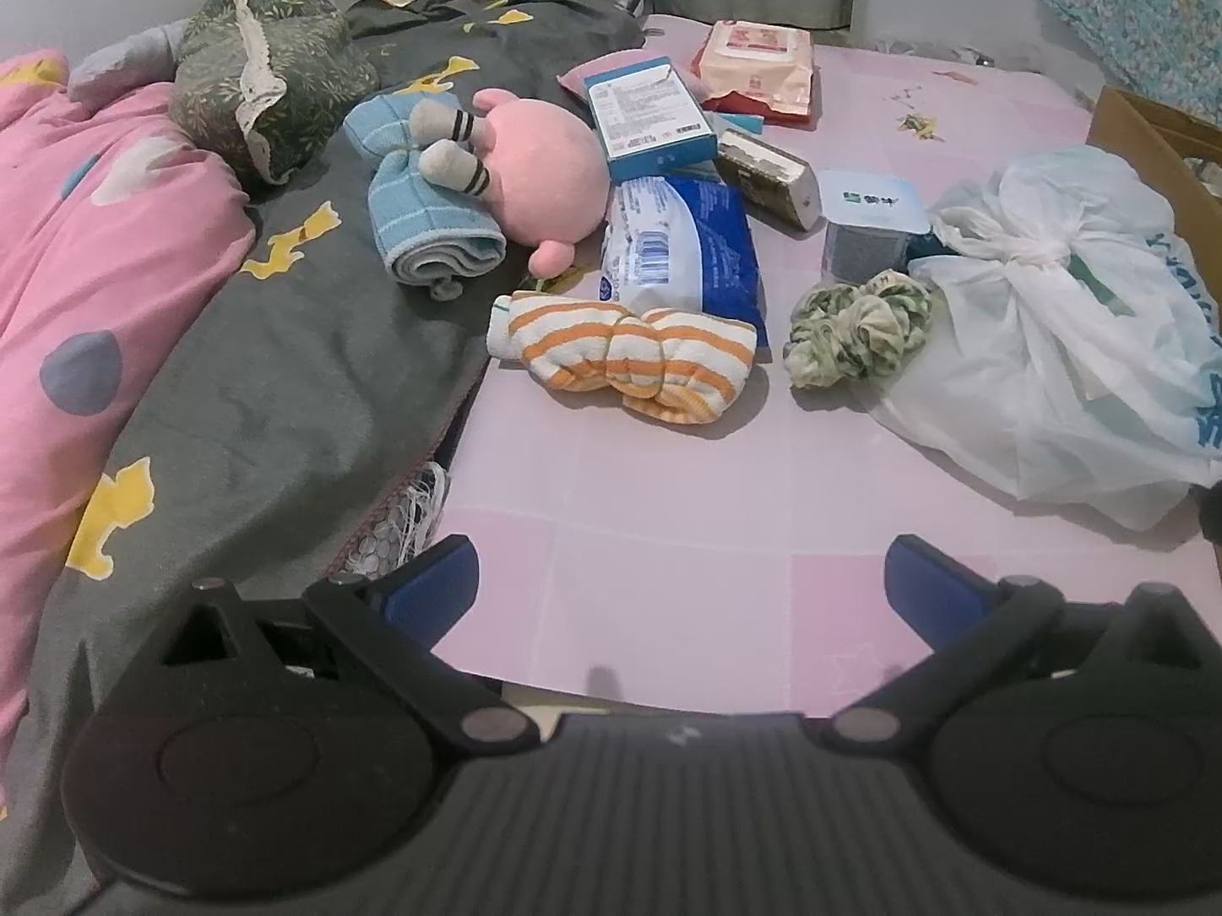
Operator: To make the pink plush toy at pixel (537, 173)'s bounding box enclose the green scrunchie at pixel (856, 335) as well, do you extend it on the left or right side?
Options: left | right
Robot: right
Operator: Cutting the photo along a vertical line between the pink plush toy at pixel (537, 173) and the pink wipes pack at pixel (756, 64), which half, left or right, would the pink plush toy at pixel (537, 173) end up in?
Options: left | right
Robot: left
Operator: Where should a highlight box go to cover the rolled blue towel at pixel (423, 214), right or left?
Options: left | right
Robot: left
